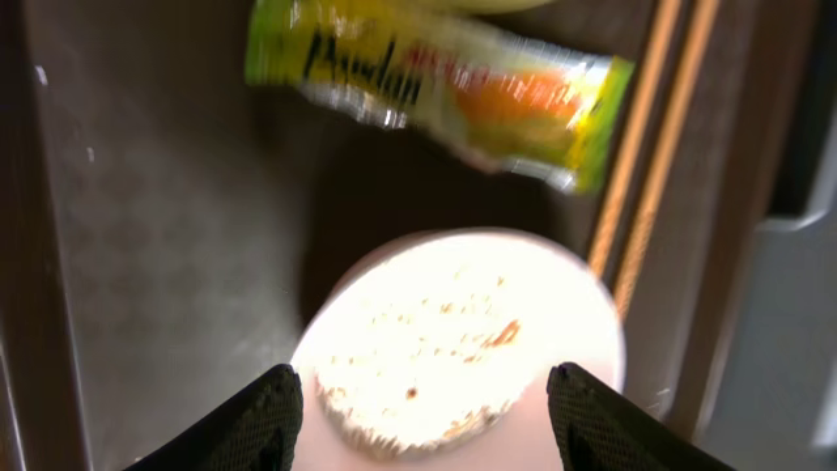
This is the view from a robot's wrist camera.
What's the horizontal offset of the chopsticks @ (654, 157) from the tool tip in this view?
Right by 0.106m.
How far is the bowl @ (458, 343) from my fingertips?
0.082m.
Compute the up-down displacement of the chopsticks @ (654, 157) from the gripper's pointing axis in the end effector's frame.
Up by 0.020m.
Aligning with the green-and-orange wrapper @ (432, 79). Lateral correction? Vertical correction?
Right by 0.004m / up by 0.055m.
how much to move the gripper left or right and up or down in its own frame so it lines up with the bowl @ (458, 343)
Right by 0.016m / down by 0.044m.
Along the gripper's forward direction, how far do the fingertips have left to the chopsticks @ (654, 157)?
0.118m.
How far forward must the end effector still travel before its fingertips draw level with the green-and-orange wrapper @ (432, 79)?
0.094m.
